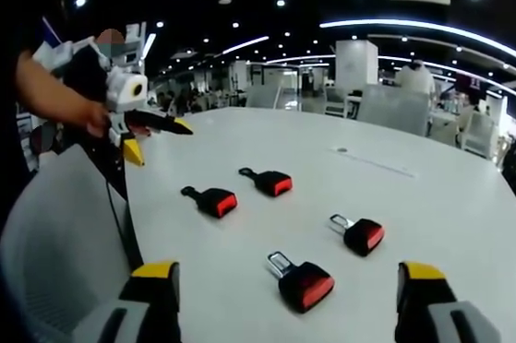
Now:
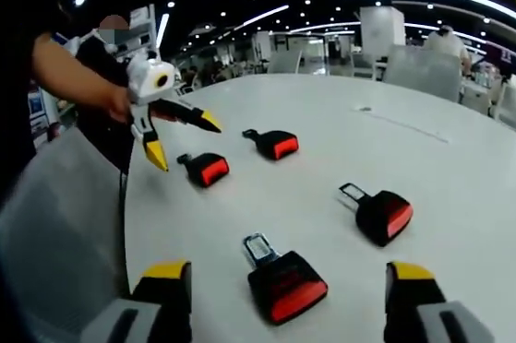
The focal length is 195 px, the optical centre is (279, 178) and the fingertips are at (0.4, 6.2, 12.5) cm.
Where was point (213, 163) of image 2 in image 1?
[225, 198]
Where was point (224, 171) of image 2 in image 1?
[233, 205]
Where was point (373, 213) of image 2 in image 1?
[356, 234]
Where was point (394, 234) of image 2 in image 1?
[372, 247]
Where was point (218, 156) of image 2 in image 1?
[227, 192]
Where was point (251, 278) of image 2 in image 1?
[280, 282]
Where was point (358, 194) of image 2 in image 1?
[344, 222]
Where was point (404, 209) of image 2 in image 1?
[378, 230]
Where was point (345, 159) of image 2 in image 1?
[329, 195]
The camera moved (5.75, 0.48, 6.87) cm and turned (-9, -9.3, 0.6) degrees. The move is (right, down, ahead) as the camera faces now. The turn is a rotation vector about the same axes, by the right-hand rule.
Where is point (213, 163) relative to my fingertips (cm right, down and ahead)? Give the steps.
In image 1: (225, 198)
Lens distortion: small
Corrected for the turn = (225, 198) rotated by (9, 9.3, -0.6) degrees = (258, 167)
Shift in x = 258 - 213 = 45 px
Pixels from centre = 258 - 279 = -21 px
Depth = (focal length × move right - pixels from centre × move ahead) / shift = (195 × 5.75 - (-21) × 6.87) / 45 = (1121.25 - (-144.27)) / 45 = 1265.52 / 45 = 28.1 cm
Right of the camera ≈ -9.9 cm
Down from the camera ≈ -2.2 cm
Offset = (right, down, depth) - fingertips = (-9.9, -2.2, 28.1) - (0.4, 6.2, 12.5) = (-10.3, -8.4, 15.6) cm
Between the fingers? no
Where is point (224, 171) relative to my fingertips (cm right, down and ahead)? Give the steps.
In image 1: (233, 205)
Lens distortion: small
Corrected for the turn = (233, 205) rotated by (9, 9.3, -0.6) degrees = (266, 174)
Shift in x = 266 - 224 = 42 px
Pixels from centre = 266 - 279 = -13 px
Depth = (focal length × move right - pixels from centre × move ahead) / shift = (195 × 5.75 - (-13) × 6.87) / 42 = (1121.25 - (-89.31)) / 42 = 1210.56 / 42 = 28.8 cm
Right of the camera ≈ -8.4 cm
Down from the camera ≈ -1.0 cm
Offset = (right, down, depth) - fingertips = (-8.4, -1.0, 28.8) - (0.4, 6.2, 12.5) = (-8.8, -7.2, 16.3) cm
Between the fingers? no
